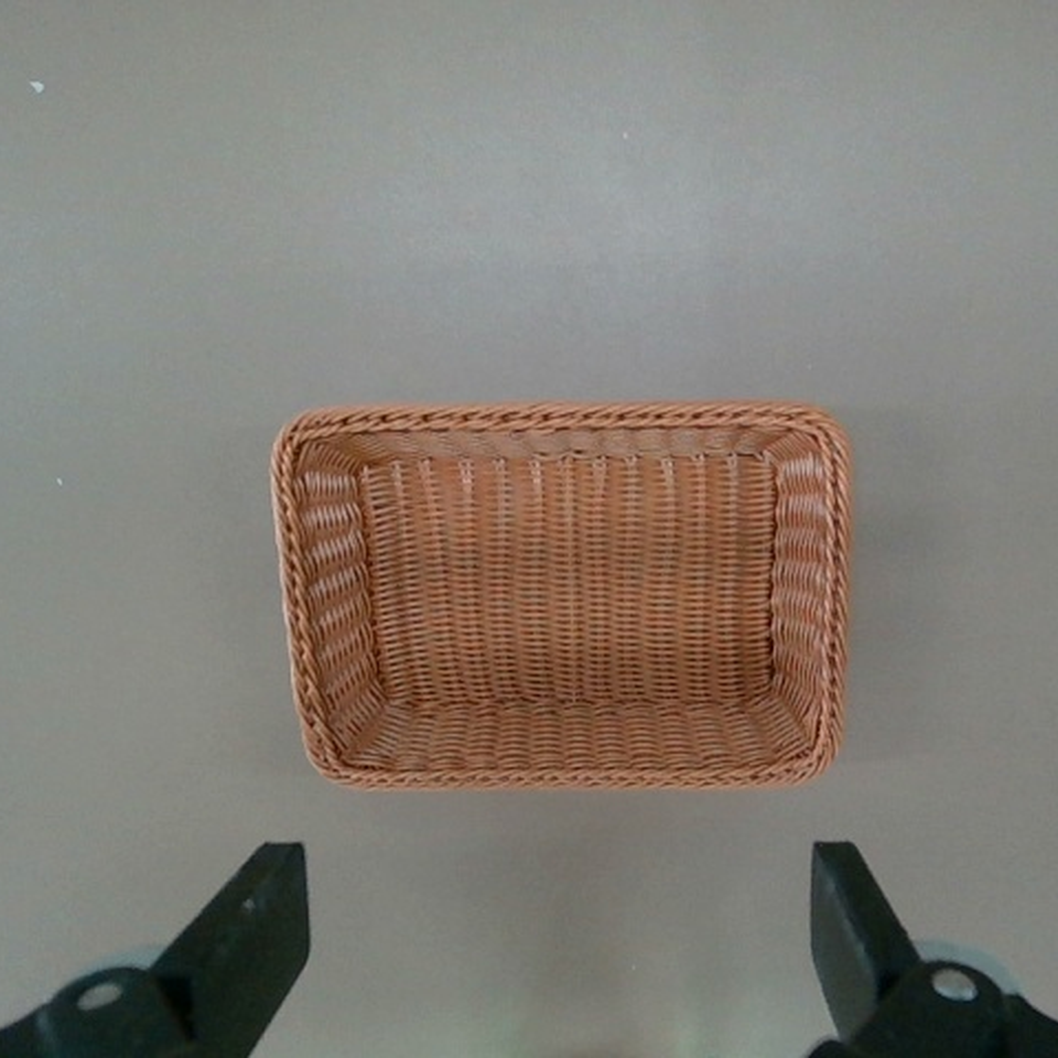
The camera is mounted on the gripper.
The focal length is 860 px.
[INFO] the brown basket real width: 239 mm.
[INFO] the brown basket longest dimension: 340 mm.
